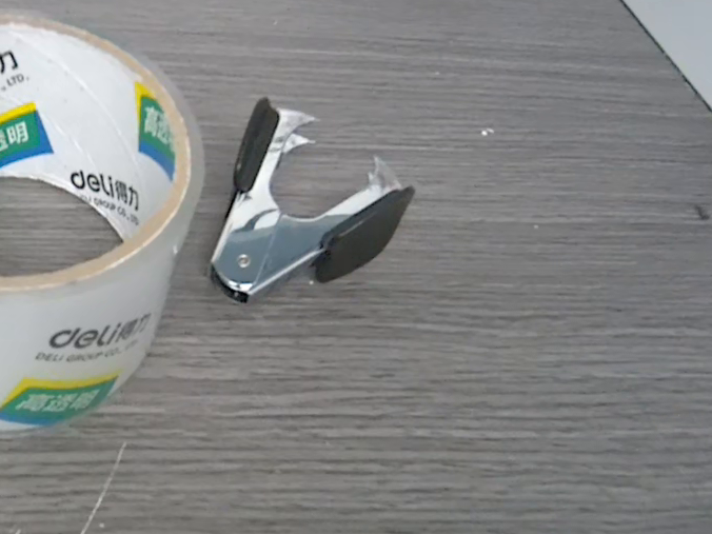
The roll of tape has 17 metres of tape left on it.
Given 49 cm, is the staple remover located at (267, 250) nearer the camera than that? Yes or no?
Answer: Yes.
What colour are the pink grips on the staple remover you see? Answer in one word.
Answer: Black
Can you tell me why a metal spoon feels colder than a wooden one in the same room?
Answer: Metal conducts heat away from the skin faster than wood does, so it feels colder.
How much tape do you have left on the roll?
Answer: There are 17 metres of tape left on the roll.
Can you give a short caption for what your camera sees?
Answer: A roll of clear tape and a small metal staple remover lie on a grey wood-grain surface.
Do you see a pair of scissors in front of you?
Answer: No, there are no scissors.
